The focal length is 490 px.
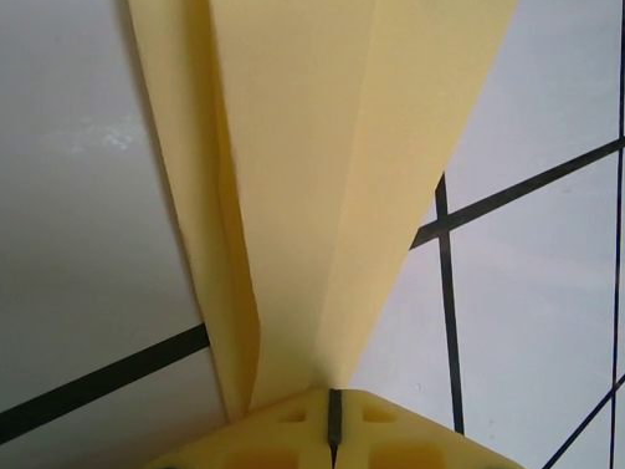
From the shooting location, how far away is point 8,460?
0.207ft

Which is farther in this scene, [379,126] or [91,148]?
[379,126]

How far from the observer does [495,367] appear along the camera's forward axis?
0.13 m

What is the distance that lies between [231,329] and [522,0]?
0.343 feet

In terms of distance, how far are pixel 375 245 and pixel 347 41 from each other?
38 mm

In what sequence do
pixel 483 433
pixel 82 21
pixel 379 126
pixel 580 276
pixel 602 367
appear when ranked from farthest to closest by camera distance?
pixel 602 367 > pixel 580 276 > pixel 483 433 > pixel 379 126 > pixel 82 21

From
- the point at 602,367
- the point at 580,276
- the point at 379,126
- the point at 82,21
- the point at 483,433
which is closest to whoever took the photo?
the point at 82,21

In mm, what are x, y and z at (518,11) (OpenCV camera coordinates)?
(50, -54, 118)

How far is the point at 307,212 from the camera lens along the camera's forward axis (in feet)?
0.27

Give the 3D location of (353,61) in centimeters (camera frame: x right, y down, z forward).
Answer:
(0.7, -3.0, 8.5)

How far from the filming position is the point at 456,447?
6.9cm

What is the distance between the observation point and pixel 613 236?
17.3 cm

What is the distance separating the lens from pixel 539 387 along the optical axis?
0.15 meters

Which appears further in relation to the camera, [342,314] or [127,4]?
[342,314]

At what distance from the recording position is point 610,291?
17.9cm

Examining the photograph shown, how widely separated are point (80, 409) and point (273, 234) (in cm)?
3.7

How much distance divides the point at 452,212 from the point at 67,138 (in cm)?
8.1

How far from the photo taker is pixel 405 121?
0.318 ft

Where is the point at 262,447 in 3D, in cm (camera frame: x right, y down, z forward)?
(-0.7, 3.1, 7.1)

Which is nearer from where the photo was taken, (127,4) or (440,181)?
(127,4)

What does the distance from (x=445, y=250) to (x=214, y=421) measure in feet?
0.20

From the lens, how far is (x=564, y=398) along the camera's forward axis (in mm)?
167
